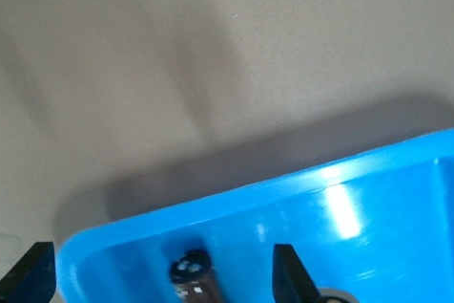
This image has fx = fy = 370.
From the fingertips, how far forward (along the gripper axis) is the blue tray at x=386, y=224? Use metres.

Approx. 0.07 m.

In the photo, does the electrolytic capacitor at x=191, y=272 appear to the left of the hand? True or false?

False.

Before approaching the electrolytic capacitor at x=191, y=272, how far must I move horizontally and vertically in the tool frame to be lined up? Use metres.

0.01 m right; 0.04 m down.

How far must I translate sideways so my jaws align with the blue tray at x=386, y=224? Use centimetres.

14 cm right.

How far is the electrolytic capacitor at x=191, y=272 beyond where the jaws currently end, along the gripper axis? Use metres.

Approx. 0.06 m.

